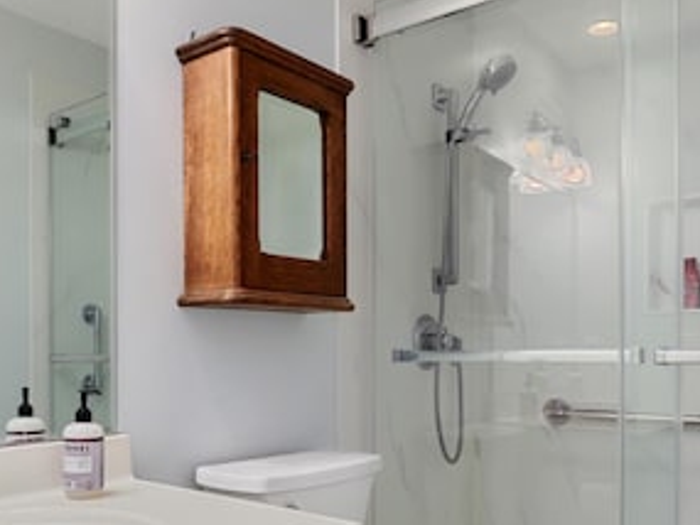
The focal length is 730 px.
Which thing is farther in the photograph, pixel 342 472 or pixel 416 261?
pixel 416 261

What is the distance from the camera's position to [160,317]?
4.77 feet

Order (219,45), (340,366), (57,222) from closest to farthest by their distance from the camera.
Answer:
(57,222), (219,45), (340,366)

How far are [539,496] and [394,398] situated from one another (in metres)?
0.57

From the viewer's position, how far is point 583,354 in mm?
2101

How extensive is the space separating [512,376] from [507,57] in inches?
37.0

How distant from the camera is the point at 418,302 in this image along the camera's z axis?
222 cm

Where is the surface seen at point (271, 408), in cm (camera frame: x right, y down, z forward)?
(-19, 35, 172)

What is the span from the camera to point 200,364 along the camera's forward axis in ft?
5.04

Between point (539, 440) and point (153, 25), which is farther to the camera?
point (539, 440)

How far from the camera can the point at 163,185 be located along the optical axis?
58.5 inches

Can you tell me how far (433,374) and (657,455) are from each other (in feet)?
2.15

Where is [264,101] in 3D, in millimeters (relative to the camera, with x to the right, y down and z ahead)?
(-187, -334, 1589)

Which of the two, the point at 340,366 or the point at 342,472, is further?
the point at 340,366

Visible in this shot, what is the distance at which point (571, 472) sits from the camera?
2.21 metres

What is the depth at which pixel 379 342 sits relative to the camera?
2121 mm

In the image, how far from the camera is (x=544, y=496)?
2236mm

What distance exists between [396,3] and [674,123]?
32.2 inches

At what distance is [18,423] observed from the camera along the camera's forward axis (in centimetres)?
117

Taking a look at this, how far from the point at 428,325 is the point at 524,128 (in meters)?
0.65

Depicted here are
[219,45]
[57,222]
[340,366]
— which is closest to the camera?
[57,222]

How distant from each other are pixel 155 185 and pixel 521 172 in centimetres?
123

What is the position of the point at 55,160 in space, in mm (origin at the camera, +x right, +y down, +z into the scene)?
(-524, -177, 1283)
